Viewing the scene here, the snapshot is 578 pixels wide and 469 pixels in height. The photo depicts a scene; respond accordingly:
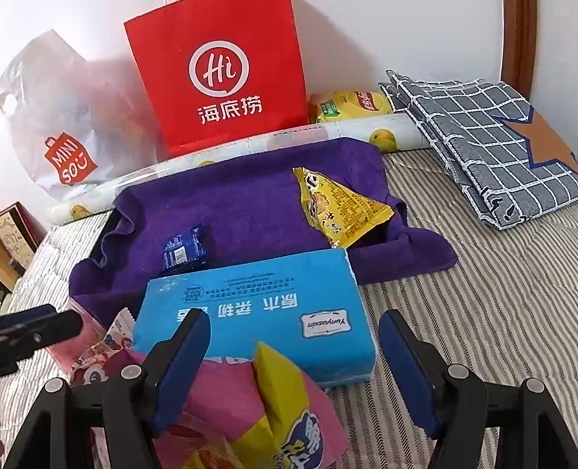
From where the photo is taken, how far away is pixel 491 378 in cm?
15.4

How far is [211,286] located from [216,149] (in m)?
0.249

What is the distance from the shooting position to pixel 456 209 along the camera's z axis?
292mm

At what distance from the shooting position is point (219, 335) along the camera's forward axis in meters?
0.162

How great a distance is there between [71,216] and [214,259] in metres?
0.328

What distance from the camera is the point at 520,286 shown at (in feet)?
0.665

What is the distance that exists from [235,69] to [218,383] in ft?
1.243

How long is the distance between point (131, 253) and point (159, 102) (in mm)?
225

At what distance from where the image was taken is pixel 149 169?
0.384 meters

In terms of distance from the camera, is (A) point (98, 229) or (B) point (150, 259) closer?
(B) point (150, 259)

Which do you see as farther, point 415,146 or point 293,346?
point 415,146

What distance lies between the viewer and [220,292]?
0.607 feet

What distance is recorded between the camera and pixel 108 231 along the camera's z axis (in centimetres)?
32.0

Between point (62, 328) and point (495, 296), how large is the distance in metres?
0.334

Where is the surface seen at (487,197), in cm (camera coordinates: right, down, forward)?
(20.9, -4.0, 25.3)

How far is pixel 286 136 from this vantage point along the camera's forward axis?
37.8cm

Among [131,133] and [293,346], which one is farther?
[131,133]

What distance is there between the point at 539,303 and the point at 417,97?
0.973ft

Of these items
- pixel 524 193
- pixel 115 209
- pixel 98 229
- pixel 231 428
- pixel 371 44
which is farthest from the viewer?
pixel 371 44

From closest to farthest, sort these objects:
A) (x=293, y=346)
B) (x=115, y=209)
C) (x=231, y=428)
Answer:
(x=231, y=428) → (x=293, y=346) → (x=115, y=209)

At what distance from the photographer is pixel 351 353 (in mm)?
145

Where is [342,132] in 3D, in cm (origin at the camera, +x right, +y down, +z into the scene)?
(7.2, -13.9, 37.5)

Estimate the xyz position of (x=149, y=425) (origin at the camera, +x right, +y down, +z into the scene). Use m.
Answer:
(-0.036, 0.049, 0.057)
